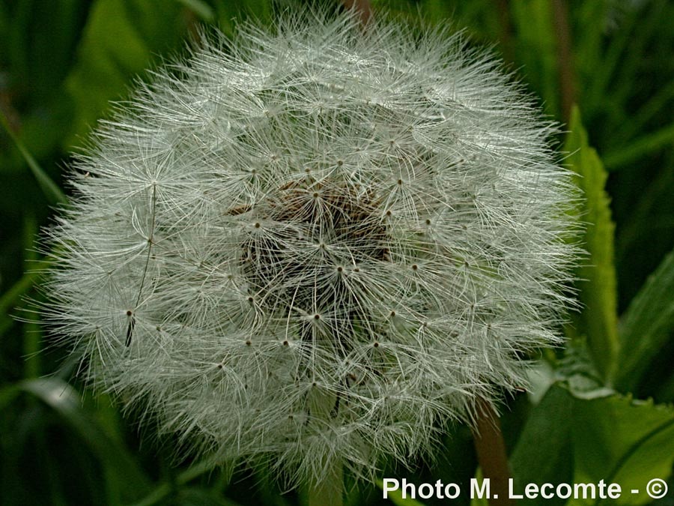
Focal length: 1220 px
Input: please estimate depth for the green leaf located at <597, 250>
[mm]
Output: Around 123 millimeters.
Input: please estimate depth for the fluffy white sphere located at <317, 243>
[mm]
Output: Around 102 millimeters.
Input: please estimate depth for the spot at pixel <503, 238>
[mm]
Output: Around 106 millimeters.
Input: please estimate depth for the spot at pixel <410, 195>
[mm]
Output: Around 104 millimeters.
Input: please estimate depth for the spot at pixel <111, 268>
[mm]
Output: Around 104 millimeters.
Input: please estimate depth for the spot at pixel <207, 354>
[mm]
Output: Around 102 millimeters.
